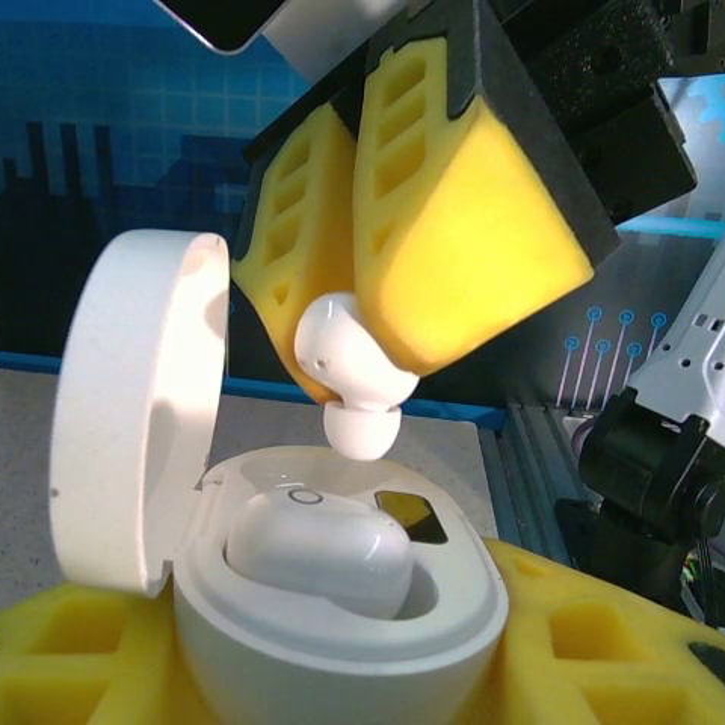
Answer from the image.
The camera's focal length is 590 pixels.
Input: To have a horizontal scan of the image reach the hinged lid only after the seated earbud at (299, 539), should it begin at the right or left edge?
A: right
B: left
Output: A
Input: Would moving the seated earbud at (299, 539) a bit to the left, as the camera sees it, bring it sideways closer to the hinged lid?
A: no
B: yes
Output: B
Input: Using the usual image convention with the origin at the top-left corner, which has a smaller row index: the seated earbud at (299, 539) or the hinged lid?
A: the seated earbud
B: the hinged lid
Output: B
